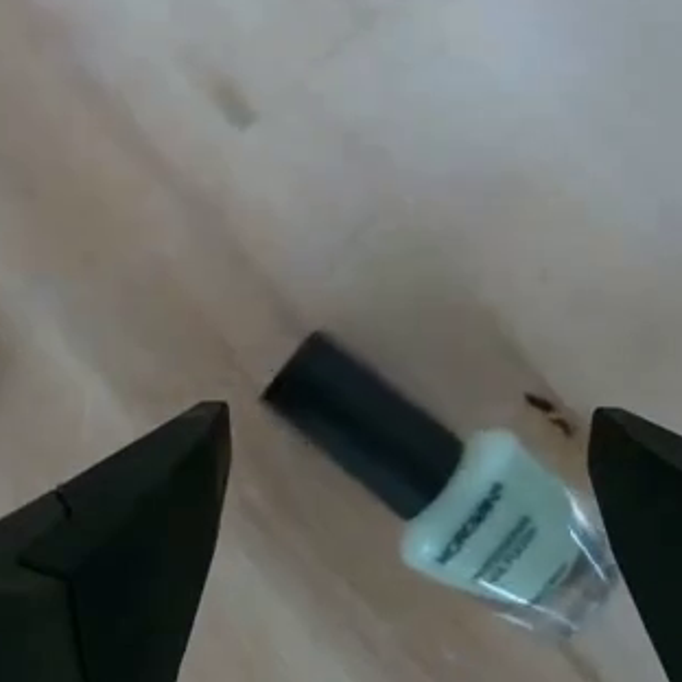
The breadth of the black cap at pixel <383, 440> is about 1.6 centimeters.
